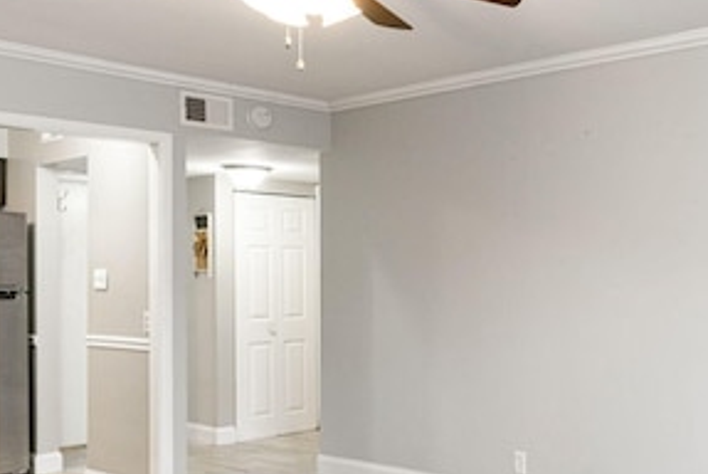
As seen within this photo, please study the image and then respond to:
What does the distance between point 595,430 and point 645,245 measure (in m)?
1.03

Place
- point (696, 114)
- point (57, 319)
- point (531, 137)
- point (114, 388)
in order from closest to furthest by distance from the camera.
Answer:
point (696, 114) → point (531, 137) → point (114, 388) → point (57, 319)

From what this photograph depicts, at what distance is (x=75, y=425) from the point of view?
765 centimetres

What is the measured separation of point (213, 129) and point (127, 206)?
0.77m

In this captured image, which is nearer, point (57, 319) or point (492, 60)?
point (492, 60)

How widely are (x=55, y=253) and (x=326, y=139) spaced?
2.33 metres

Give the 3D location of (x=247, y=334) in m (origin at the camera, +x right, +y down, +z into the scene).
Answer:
(-0.86, 0.83, 7.66)

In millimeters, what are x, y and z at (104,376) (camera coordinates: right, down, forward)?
(-1554, 904, 5980)

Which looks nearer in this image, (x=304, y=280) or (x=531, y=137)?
(x=531, y=137)

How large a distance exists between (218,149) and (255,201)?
6.10ft

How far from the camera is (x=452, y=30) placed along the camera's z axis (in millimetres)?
4251

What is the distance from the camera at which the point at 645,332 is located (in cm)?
427

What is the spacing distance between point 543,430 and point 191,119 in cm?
275

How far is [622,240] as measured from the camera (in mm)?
4407

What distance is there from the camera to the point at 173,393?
214 inches

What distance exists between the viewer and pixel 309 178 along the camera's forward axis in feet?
26.0

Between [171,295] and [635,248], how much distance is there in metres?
2.73

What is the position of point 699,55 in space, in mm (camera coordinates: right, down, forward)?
(1668, -887, 4104)

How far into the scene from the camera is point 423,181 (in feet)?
18.1

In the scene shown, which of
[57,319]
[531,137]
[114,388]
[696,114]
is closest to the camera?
[696,114]

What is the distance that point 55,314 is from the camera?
7037 millimetres

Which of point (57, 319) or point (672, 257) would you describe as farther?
point (57, 319)

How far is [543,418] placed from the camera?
4747mm
